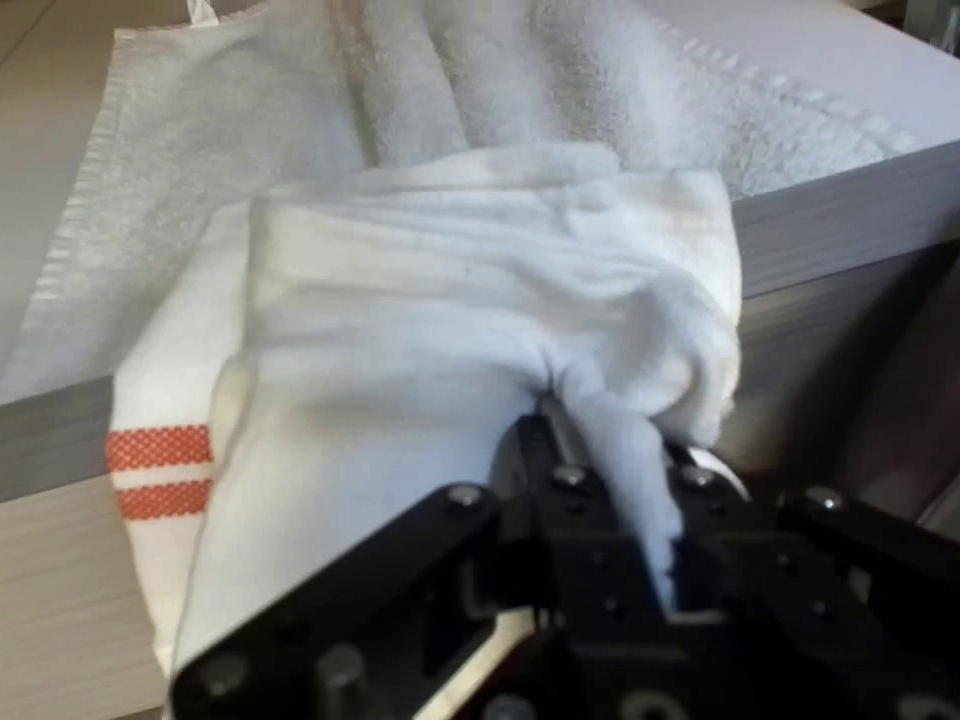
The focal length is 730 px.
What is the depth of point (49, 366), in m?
0.263
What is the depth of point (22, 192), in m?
0.395
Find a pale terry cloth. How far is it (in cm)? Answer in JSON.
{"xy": [483, 278], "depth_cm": 16.1}
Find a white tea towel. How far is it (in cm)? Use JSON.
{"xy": [318, 88], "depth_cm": 39.3}
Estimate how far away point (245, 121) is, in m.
0.385
